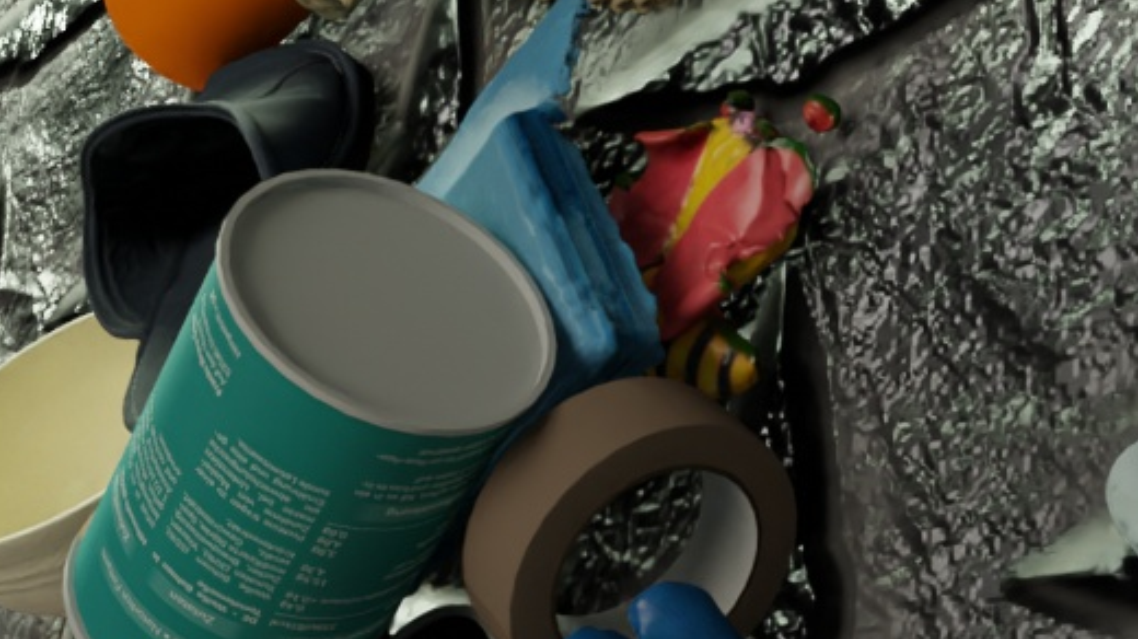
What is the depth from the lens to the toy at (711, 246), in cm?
63.9
